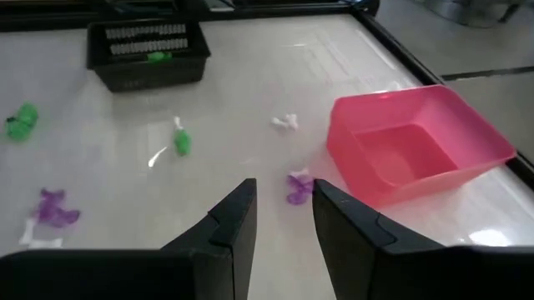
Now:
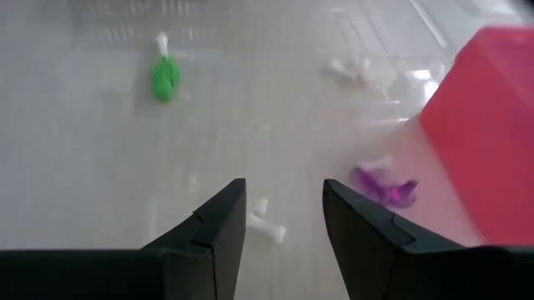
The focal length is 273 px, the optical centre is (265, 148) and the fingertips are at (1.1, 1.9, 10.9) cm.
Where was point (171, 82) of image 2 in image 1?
[187, 144]
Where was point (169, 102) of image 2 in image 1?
[186, 156]
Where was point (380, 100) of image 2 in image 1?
[303, 137]
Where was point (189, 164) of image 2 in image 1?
[198, 195]
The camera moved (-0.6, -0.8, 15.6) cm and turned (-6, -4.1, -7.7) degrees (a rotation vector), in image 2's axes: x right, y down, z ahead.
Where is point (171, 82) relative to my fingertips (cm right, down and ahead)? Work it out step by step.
In image 1: (187, 144)
Lens distortion: small
Corrected for the turn = (187, 144) rotated by (6, 4.1, 7.7) degrees = (210, 107)
Disparity in x = 210 - 171 = 39 px
Pixels from centre = 210 - 265 = -55 px
Depth = (focal length · move right - pixels from centre · move ahead) / disparity = (273 · (-0.6) - (-55) · 15.6) / 39 = (-163.8 - (-858)) / 39 = 694.2 / 39 = 17.8 cm
Right of the camera = (x - centre x) · depth / focal length = (171 - 265) · 17.8 / 273 = -6.1 cm
Down from the camera = (y - centre y) · depth / focal length = (82 - 148) · 17.8 / 273 = -4.3 cm
From the fingertips = (right, down, depth) - fingertips = (-6.1, -4.3, 17.8) - (1.1, 1.9, 10.9) = (-7.2, -6.2, 6.9) cm
Would the fingertips close on that exact spot? no
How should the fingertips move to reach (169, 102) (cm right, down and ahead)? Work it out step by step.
In image 1: (186, 156)
Lens distortion: small
Corrected for the turn = (186, 156) rotated by (6, 4.1, 7.7) degrees = (208, 118)
Disparity in x = 208 - 169 = 39 px
Pixels from centre = 208 - 265 = -57 px
Depth = (focal length · move right - pixels from centre · move ahead) / disparity = (273 · (-0.6) - (-57) · 15.6) / 39 = (-163.8 - (-889.2)) / 39 = 725.4 / 39 = 18.6 cm
Right of the camera = (x - centre x) · depth / focal length = (169 - 265) · 18.6 / 273 = -6.5 cm
Down from the camera = (y - centre y) · depth / focal length = (102 - 148) · 18.6 / 273 = -3.1 cm
From the fingertips = (right, down, depth) - fingertips = (-6.5, -3.1, 18.6) - (1.1, 1.9, 10.9) = (-7.6, -5.0, 7.7) cm
Would the fingertips close on that exact spot? no
